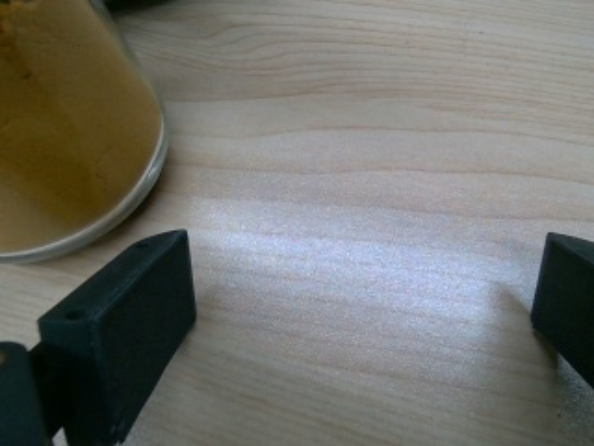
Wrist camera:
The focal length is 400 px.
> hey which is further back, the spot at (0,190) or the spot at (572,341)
The spot at (0,190) is deeper.
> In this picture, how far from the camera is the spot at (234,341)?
It's about 12.3cm away.
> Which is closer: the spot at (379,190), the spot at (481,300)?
The spot at (481,300) is in front.
